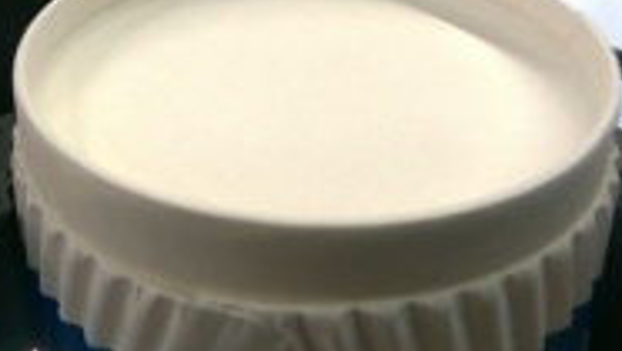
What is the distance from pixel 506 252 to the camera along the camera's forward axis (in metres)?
0.063

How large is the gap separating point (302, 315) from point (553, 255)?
0.075 feet

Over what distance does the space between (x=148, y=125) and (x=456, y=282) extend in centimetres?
3.2

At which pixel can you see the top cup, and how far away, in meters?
(309, 265), 0.058 meters

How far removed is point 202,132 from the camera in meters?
0.070

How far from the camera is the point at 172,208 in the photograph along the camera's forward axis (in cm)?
5.7

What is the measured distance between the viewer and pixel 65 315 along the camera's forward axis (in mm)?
66

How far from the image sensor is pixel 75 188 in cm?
6.1

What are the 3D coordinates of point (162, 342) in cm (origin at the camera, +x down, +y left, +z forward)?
(1.4, 1.3, 6.1)

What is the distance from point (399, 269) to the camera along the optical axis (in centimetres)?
6.0

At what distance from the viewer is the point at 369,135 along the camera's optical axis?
0.072 m

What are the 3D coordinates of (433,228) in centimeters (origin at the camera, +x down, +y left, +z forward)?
(0.4, -0.9, 5.9)

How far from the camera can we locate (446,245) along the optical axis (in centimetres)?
6.0
